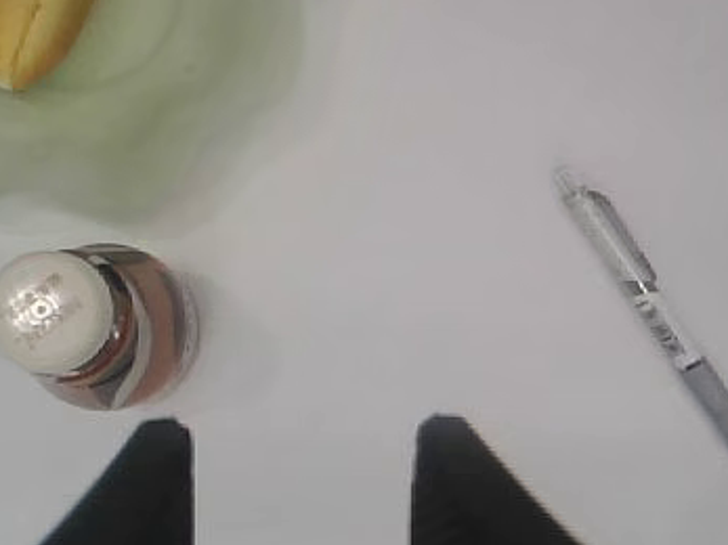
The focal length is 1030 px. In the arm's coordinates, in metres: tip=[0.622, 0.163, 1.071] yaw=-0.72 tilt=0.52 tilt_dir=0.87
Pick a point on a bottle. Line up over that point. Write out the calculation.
Bottle: pixel (97, 319)
Where the gripper would land: (298, 410)
Error right in the image ≈ -0.053 m
Error up in the image ≈ 0.028 m
Image right, in the arm's axes = (cos(yaw), sin(yaw)) = (cos(-0.72), sin(-0.72)) = (0.752, -0.659)
Image up, in the arm's axes = (-sin(yaw), cos(yaw)) = (0.659, 0.752)
Move = error right · image right + error up · image up = -0.053 · (0.752, -0.659) + 0.028 · (0.659, 0.752) = (-0.021, 0.056) m
Goal = tip + move = (0.622, 0.163) + (-0.021, 0.056) = (0.601, 0.219) m
Distance to move = √((-0.021)² + 0.056²) = 0.060 m
Lined up before moving (within 0.02 m)? 0.060 ≥ 0.02, so no
